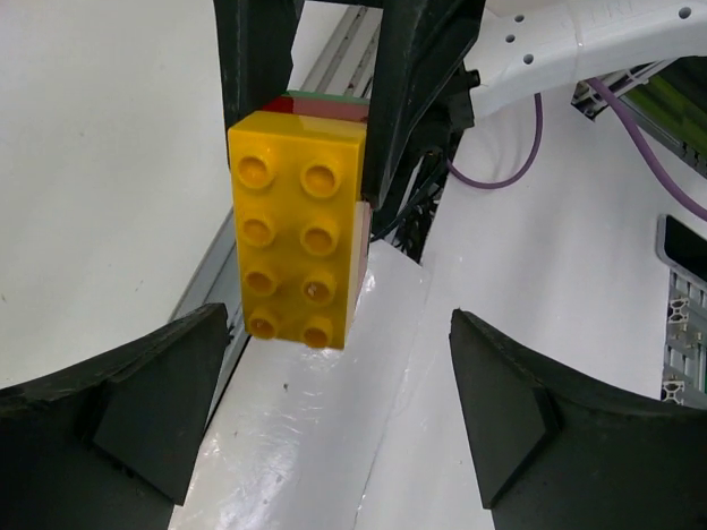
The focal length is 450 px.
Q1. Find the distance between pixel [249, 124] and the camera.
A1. roughly 0.108 m

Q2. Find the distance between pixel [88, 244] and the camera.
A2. roughly 0.353 m

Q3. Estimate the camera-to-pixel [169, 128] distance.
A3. roughly 0.402 m

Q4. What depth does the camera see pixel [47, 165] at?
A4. roughly 0.355 m

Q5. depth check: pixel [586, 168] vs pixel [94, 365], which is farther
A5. pixel [586, 168]

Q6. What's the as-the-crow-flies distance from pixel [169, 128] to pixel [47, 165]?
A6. roughly 0.103 m

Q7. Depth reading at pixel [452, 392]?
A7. roughly 0.449 m

